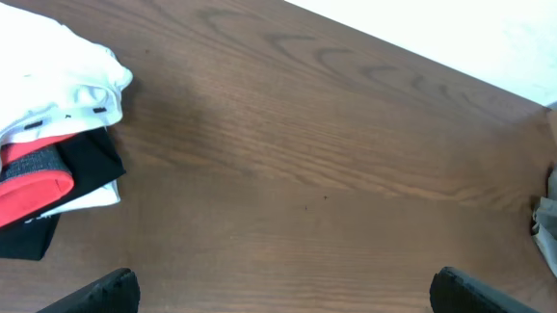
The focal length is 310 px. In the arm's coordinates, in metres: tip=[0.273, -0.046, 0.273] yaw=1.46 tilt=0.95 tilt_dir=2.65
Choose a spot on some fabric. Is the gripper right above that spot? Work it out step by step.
Fabric: pixel (37, 181)
Where the gripper would land: (163, 297)
Gap right in the image ≈ -0.114 m
Gap up in the image ≈ 0.078 m
Image right, in the arm's axes = (cos(yaw), sin(yaw)) = (cos(1.46), sin(1.46)) = (0.111, 0.994)
Image up, in the arm's axes = (-sin(yaw), cos(yaw)) = (-0.994, 0.111)
Move = gap right · image right + gap up · image up = -0.114 · (0.111, 0.994) + 0.078 · (-0.994, 0.111) = (-0.090, -0.105) m
New position = tip + move = (0.273, -0.046) + (-0.090, -0.105) = (0.183, -0.151) m
Length of the move = √((-0.090)² + (-0.105)²) = 0.138 m
Lined up (within 0.02 m)? 0.138 ≥ 0.02, so no
